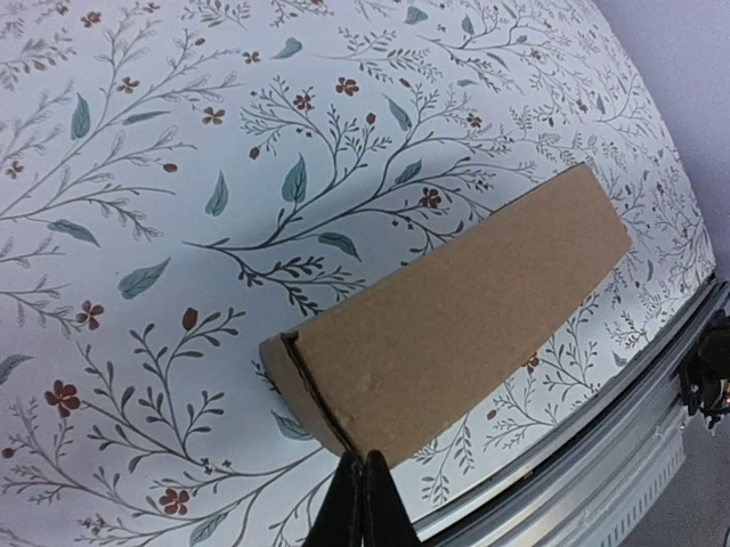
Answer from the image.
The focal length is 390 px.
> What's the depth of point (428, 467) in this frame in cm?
The estimated depth of point (428, 467) from the camera is 20.8cm.
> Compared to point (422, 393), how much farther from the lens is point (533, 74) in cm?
The depth of point (533, 74) minus the depth of point (422, 393) comes out to 21.7cm.
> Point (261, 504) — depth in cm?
Point (261, 504) has a depth from the camera of 17.2cm.
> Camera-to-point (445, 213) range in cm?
Along the camera's viewing axis, point (445, 213) is 25.0cm out.
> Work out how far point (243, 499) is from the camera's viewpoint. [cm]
From where the picture was taken, point (243, 499) is about 17.0cm away.
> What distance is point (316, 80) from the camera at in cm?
Point (316, 80) appears at a camera distance of 24.0cm.
